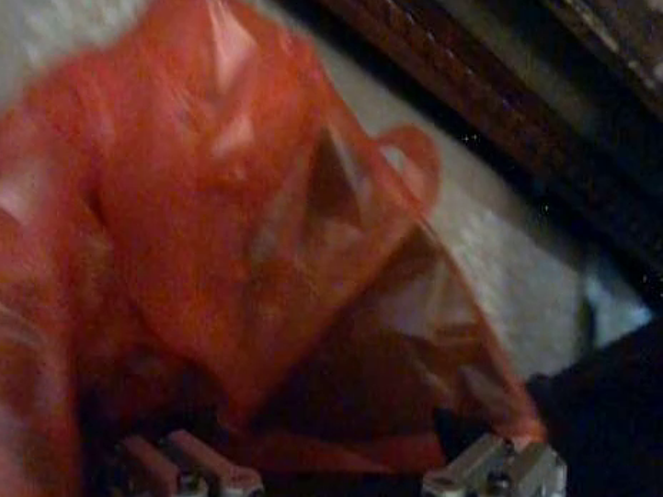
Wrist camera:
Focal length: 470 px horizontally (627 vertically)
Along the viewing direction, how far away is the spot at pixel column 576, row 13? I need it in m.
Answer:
Around 0.595 metres
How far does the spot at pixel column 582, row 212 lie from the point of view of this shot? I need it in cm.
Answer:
Around 91.6 centimetres
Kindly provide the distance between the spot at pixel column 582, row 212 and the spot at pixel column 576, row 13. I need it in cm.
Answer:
Around 40.2 centimetres
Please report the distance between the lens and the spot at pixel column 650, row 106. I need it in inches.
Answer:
Around 26.7 inches
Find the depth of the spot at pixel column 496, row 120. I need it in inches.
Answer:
Around 31.3 inches
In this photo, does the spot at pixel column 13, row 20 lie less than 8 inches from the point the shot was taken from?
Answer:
No
